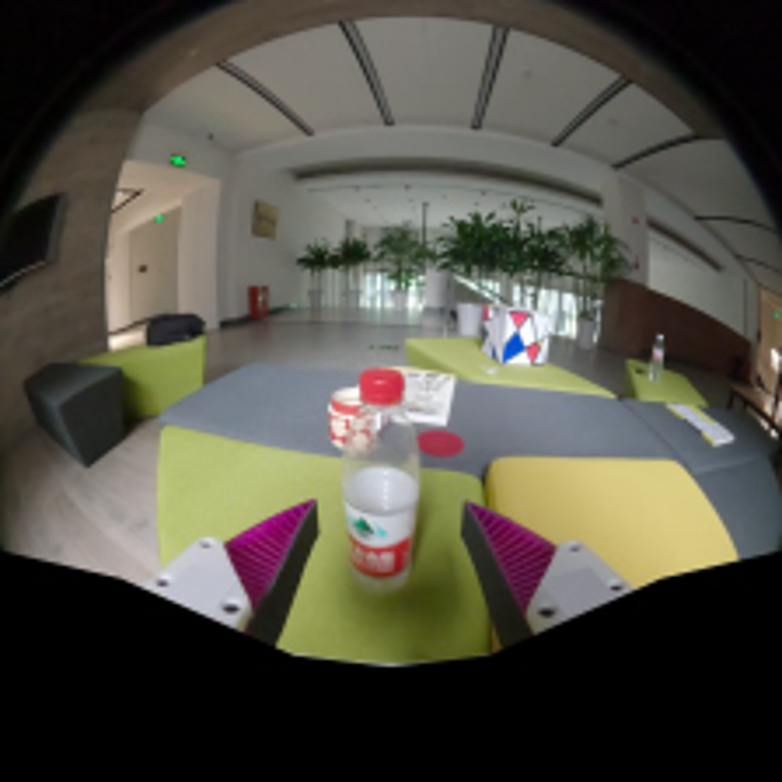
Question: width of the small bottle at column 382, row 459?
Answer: 2.2 inches

